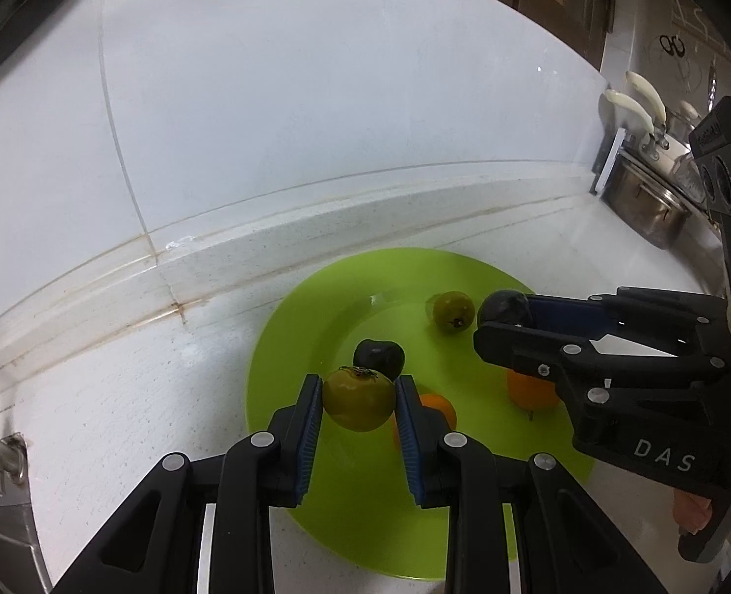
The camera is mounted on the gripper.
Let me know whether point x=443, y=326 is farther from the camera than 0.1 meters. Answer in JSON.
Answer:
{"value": true}
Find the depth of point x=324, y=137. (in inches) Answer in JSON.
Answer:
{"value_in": 7.5}
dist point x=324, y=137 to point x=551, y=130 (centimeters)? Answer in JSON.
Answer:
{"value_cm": 32.9}
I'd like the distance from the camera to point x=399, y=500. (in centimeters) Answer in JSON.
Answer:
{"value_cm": 12.1}
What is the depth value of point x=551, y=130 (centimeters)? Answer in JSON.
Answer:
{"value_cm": 30.9}
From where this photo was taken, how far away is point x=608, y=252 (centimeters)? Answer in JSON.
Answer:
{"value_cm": 31.8}
